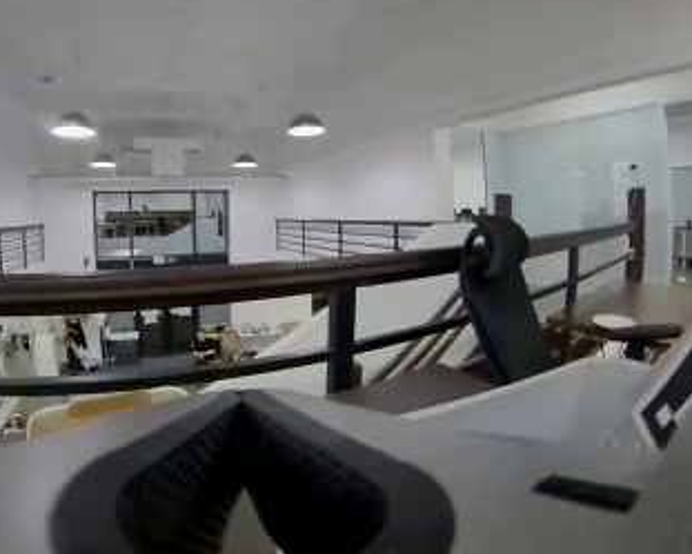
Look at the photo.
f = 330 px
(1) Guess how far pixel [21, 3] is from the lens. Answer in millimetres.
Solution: 1376 mm
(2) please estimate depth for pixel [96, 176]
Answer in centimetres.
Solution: 486.6 cm
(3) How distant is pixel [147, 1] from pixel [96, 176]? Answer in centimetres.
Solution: 402.8 cm
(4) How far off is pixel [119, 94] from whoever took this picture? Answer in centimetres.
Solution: 346.2 cm
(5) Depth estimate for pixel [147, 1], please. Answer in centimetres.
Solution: 214.8 cm
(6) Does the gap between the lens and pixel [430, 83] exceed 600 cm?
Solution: nope
